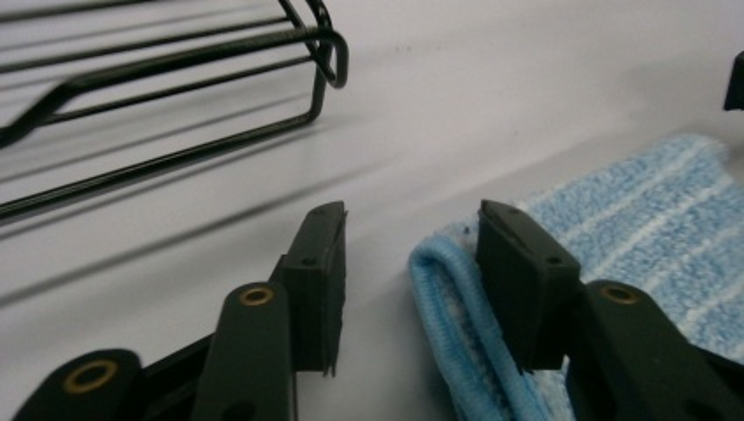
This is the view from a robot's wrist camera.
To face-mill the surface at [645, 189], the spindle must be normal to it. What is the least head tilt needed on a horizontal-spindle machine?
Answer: 85 degrees
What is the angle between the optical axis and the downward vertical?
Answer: 30 degrees
